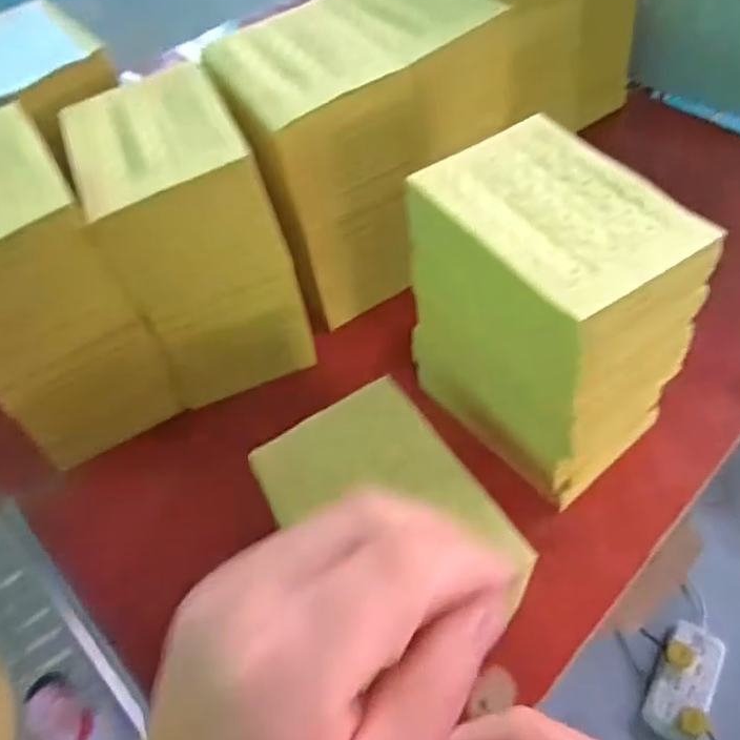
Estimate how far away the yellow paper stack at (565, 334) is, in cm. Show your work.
Opposite edges: (405, 180), (685, 360)
Actual size ≈ 24.3 cm
Size in the image = sqrt((685 - 405)^2 + (360 - 180)^2) = 333 px
Focal length ≈ 660 px
Depth = focal length * actual size / size in the image = 660 * 24.3 / 333 = 48.2 cm
